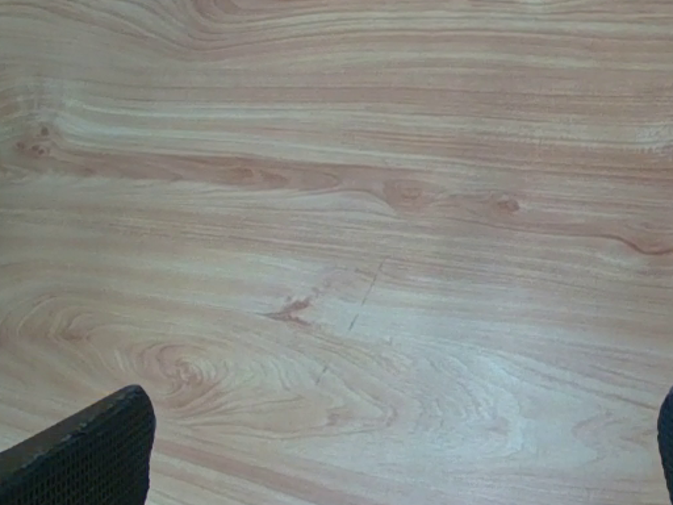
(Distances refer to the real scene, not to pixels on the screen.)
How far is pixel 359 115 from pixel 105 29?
6.78 inches

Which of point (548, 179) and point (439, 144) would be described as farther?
point (439, 144)

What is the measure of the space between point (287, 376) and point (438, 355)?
75 mm

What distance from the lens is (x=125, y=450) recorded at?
134 millimetres

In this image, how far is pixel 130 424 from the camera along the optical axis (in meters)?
0.14

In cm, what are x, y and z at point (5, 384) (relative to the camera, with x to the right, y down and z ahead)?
(-17.9, 7.3, 47.7)

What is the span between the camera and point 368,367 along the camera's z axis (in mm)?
368

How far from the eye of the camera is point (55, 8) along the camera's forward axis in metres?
0.50

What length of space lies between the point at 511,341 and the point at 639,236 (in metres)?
0.07

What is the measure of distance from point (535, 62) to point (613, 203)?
69mm

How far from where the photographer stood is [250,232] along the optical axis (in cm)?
41.1

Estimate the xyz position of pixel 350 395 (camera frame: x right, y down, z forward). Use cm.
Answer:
(0.7, 6.3, 37.1)

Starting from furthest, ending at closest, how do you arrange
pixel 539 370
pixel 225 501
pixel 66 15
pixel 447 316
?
pixel 66 15, pixel 225 501, pixel 447 316, pixel 539 370

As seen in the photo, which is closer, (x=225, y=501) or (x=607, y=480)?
(x=607, y=480)

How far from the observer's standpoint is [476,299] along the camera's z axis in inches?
13.71

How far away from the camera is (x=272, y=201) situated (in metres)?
0.41

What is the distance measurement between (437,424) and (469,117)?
0.13m

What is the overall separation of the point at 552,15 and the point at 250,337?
0.20m

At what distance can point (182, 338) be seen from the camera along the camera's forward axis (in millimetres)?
422

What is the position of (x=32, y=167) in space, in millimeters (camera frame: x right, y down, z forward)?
(-168, -47, 492)

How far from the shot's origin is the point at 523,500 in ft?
1.07

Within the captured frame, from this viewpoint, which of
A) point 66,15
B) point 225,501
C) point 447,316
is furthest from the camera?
point 66,15
